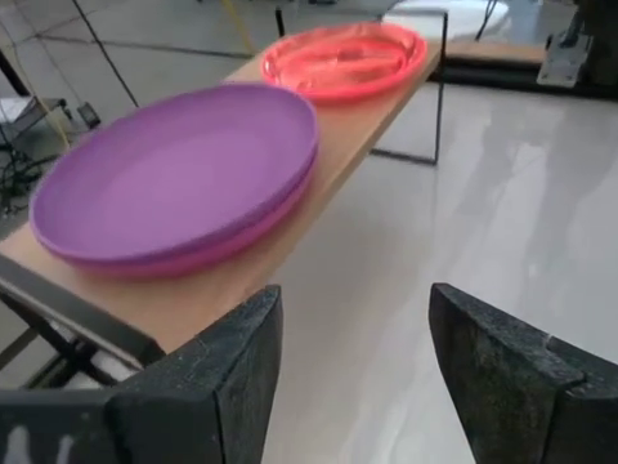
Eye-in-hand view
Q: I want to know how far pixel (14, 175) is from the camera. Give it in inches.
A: Estimated at 95.5 inches.
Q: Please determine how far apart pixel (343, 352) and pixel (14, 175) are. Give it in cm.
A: Close to 272.5 centimeters.
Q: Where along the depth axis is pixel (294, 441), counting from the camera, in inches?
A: It's roughly 12.3 inches from the lens.
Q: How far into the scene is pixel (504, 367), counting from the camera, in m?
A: Maybe 0.069 meters.
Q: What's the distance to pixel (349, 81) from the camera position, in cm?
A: 39.2 centimeters, roughly.
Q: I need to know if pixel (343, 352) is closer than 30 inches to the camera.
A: Yes
